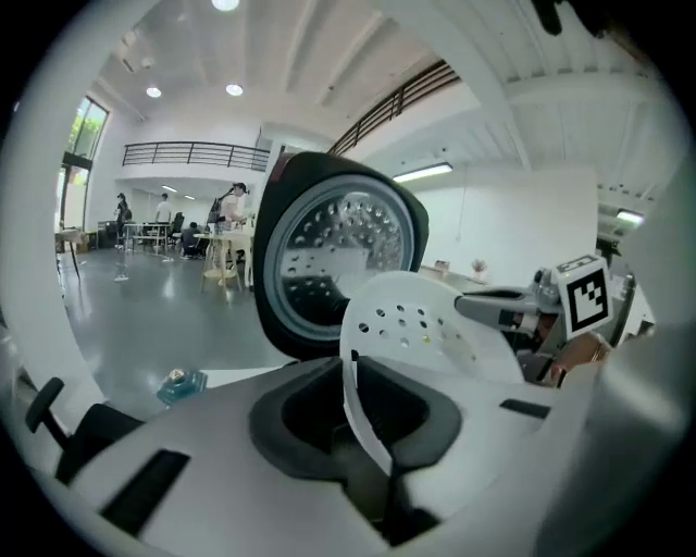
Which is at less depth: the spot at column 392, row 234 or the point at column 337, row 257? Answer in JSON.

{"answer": "point at column 337, row 257"}

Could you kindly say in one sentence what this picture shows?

It shows a gripper holding a white piece with holes inside a large, bright room where people are near tables in the background.

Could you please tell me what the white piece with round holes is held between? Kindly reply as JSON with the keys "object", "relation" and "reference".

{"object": "white piece with round holes", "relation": "held between", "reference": "the gripper's dark jaws"}

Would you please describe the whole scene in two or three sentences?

A wide, fisheye view shows a gripper holding a white perforated piece in front of a dark-framed object with a round, shiny, dimpled face. To the right is another mechanical device with a black-and-white square marker on it. Behind them is a bright, high-ceilinged room with a grey floor, a railed upper level, and several people near tables on the left.

